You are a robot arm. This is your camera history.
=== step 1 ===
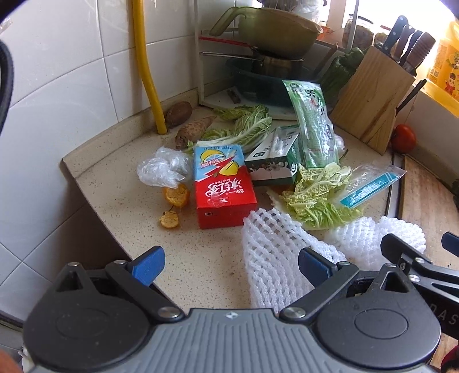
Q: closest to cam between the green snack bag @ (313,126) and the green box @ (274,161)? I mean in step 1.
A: the green box
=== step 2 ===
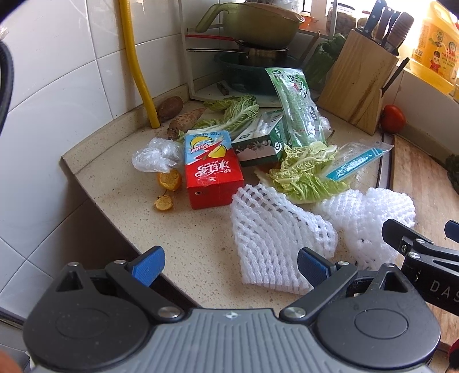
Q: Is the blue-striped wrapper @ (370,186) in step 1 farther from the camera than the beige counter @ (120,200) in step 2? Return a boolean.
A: false
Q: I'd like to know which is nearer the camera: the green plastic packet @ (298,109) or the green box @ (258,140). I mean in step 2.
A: the green box
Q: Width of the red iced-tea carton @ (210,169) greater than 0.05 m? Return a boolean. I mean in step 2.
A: true
